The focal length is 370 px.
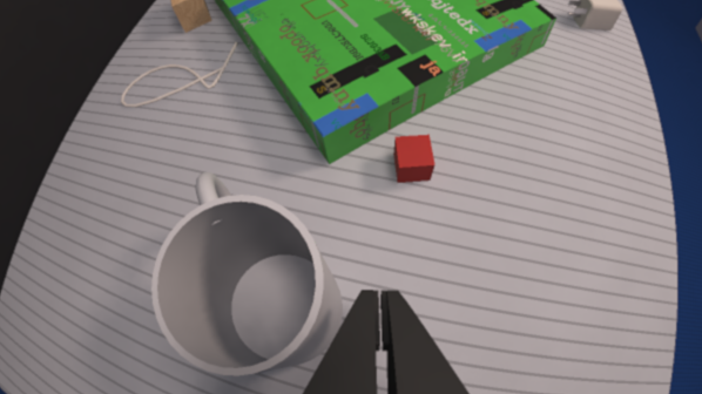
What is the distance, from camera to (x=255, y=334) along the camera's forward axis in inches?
8.50

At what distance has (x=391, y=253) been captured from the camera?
0.775 feet

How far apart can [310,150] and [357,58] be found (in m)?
0.076

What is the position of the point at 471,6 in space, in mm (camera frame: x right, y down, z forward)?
(102, -160, 273)

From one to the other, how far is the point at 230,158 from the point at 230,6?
0.472ft

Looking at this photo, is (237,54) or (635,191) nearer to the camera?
(635,191)

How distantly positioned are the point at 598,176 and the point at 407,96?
0.164 meters

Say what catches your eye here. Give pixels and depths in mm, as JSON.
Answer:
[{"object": "box", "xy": [378, 48], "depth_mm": 256}, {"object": "block", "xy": [413, 158], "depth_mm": 236}, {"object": "charger", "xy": [595, 11], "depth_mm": 285}, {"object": "mug", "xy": [243, 285], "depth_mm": 229}]

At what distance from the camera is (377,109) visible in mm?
238

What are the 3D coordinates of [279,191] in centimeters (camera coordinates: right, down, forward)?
(-5.0, -0.4, 25.8)

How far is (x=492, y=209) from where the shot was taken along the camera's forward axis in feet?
0.800

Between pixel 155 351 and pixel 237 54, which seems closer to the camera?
pixel 155 351

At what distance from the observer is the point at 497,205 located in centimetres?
24.5

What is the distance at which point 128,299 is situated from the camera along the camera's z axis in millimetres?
231

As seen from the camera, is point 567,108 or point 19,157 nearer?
point 567,108

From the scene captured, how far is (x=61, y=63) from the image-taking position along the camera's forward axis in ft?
1.506

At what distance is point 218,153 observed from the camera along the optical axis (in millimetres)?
274

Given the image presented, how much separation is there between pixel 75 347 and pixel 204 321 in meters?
0.152
